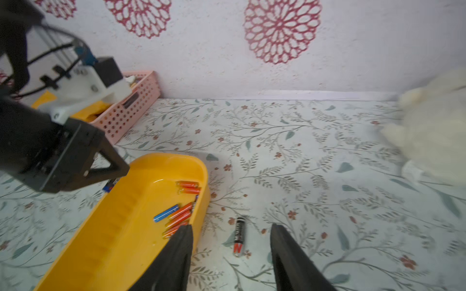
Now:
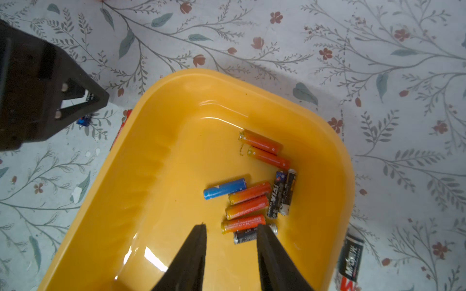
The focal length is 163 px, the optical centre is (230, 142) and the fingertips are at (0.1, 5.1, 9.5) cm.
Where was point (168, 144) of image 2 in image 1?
[137, 198]
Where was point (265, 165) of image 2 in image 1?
[190, 195]
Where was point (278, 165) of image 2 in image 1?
[196, 193]
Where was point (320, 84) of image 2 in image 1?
[219, 151]
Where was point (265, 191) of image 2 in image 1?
[189, 207]
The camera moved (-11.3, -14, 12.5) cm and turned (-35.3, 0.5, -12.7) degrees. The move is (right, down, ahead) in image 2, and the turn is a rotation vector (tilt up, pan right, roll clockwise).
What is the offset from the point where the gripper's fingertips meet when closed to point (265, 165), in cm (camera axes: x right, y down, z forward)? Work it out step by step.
Match in image 1: (190, 195)
Lens distortion: small
With the camera's turn undone = (190, 195) rotated by (35.3, -0.5, 12.7) degrees = (189, 81)
Shift in y = 81 - 165 = -84 px
Pixels from centre = 81 - 142 = -61 px
Depth = (focal length * move down - pixels from centre * move ahead) / shift = (163 * (-14) - (-61) * 12.5) / (-84) = (-2282 - (-762.5)) / (-84) = -1519.5 / (-84) = 18.1 cm
Right of the camera: about 3.9 cm
Down from the camera: about 2.4 cm
Offset = (right, down, depth) - fingertips = (3.9, 2.4, 18.1) - (0.1, 5.1, 9.5) = (3.8, -2.7, 8.6) cm
Is that point where the fingertips would close? no
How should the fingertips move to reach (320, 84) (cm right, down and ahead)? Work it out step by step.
Match in image 1: (219, 151)
Lens distortion: small
With the camera's turn undone = (219, 151) rotated by (35.3, -0.5, 12.7) degrees = (226, 37)
Shift in x = 226 - 320 = -94 px
Pixels from centre = 226 - 230 = -4 px
Depth = (focal length * move right - pixels from centre * move ahead) / shift = (163 * (-11.3) - (-4) * 12.5) / (-94) = (-1841.9 - (-50)) / (-94) = -1791.9 / (-94) = 19.1 cm
Right of the camera: about 10.5 cm
Down from the camera: about -6.3 cm
Offset = (right, down, depth) - fingertips = (10.5, -6.3, 19.1) - (0.1, 5.1, 9.5) = (10.4, -11.4, 9.6) cm
Is that point where the fingertips would close? no
